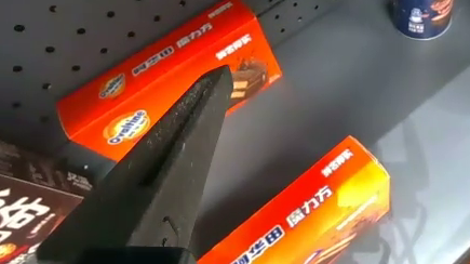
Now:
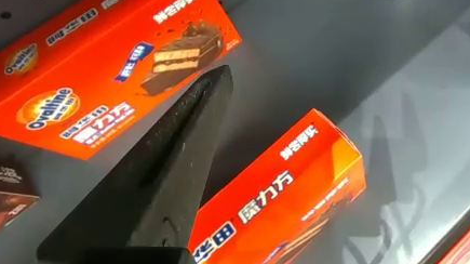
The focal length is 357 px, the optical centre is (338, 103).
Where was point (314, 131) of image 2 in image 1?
[350, 154]
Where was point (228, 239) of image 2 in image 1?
[277, 240]
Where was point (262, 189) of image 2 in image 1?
[306, 200]
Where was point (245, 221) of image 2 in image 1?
[292, 225]
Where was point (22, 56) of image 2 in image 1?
[112, 84]
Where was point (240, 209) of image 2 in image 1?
[288, 215]
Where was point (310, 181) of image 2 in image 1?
[346, 195]
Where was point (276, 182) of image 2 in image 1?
[317, 194]
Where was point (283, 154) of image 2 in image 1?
[324, 171]
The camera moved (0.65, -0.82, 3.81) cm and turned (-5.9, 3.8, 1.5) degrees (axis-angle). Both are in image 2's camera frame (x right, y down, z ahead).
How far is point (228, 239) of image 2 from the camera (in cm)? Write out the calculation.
Same point in image 1: (277, 240)
Lens distortion: small
Without the rotation = (277, 240) rotated by (5.9, -3.8, -1.5) degrees = (258, 203)
Disparity in y = 203 − 239 = -36 px
Pixels from centre = 203 − 103 = 100 px
Depth = (focal length × move down − pixels from centre × move ahead) ÷ disparity = (357 × (-0.82) − 100 × 3.81) ÷ (-36) = (-292.74 − 381) ÷ (-36) = -673.74 ÷ (-36) = 18.7 cm
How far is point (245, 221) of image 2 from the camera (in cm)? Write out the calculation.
Same point in image 1: (292, 225)
Lens distortion: small
Without the rotation = (292, 225) rotated by (5.9, -3.8, -1.5) degrees = (272, 188)
Disparity in y = 188 − 221 = -33 px
Pixels from centre = 188 − 103 = 85 px
Depth = (focal length × move down − pixels from centre × move ahead) ÷ disparity = (357 × (-0.82) − 85 × 3.81) ÷ (-33) = (-292.74 − 323.85) ÷ (-33) = -616.59 ÷ (-33) = 18.7 cm
